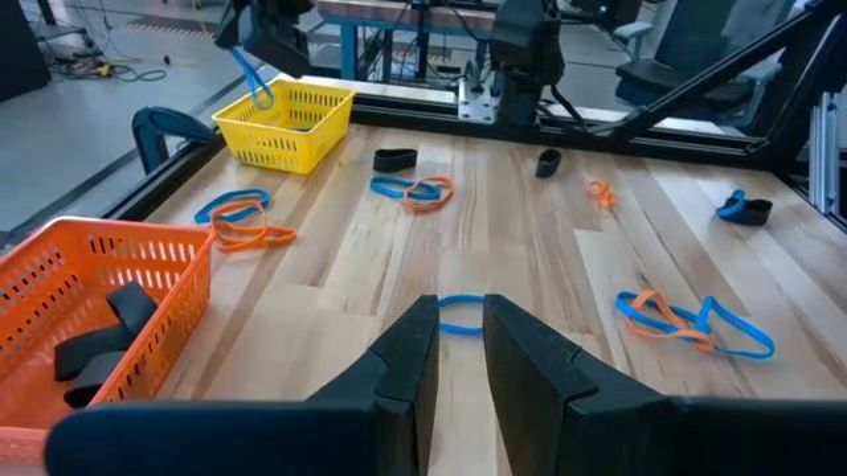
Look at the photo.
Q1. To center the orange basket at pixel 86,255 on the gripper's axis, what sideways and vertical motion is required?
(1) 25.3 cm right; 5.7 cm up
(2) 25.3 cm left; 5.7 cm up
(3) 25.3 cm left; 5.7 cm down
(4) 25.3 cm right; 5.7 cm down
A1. (3) 25.3 cm left; 5.7 cm down

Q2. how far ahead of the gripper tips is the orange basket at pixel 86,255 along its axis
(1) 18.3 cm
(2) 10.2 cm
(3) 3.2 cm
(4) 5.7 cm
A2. (1) 18.3 cm

